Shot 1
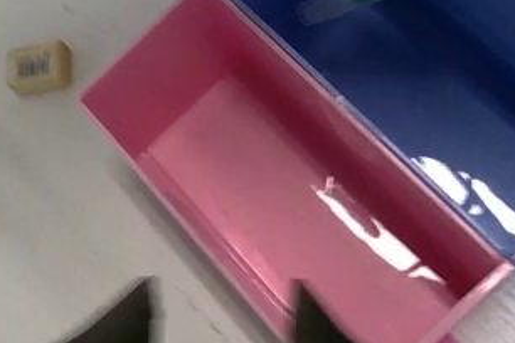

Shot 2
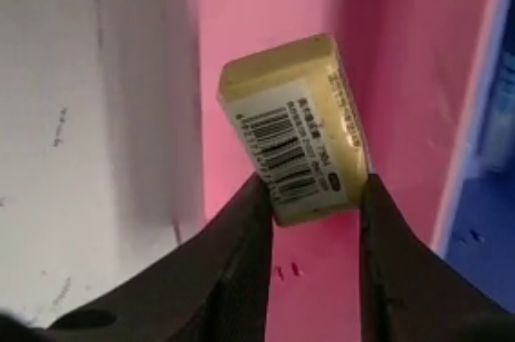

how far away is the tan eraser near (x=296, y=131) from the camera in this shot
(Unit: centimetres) Maybe 13.1 cm.
